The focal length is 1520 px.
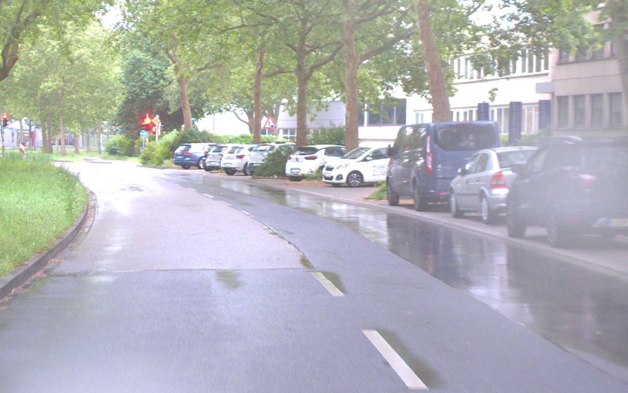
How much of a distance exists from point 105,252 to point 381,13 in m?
41.4

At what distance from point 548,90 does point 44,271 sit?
54.8 m

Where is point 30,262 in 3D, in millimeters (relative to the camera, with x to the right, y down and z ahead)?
(-3439, 787, 18339)

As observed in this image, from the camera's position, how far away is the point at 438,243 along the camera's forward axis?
110 ft

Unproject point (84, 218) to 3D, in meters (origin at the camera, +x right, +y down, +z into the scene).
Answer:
(-4.13, 0.40, 27.29)

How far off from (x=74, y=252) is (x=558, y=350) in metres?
12.1

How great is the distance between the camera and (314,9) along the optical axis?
59362 mm

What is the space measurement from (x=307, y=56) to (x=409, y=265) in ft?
167

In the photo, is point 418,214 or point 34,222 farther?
point 418,214

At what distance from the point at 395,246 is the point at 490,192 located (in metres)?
6.79

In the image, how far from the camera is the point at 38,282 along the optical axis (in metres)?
17.8

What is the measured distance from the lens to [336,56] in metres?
68.8

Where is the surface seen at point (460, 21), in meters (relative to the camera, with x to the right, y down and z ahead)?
(4.87, -5.77, 50.27)

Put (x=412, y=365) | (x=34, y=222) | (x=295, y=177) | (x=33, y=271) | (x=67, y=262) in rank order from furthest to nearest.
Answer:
(x=295, y=177) > (x=34, y=222) > (x=67, y=262) > (x=33, y=271) > (x=412, y=365)

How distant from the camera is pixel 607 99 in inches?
2485

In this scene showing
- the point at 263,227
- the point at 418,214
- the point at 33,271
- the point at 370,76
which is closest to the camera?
the point at 33,271

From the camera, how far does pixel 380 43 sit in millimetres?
67969

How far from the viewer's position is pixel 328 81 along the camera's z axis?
261ft

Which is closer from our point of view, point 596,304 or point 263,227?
point 596,304

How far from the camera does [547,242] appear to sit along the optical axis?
23.3m

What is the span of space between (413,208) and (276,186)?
88.2 feet

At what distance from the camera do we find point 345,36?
66.0 m

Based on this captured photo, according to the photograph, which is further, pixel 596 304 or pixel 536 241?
pixel 536 241
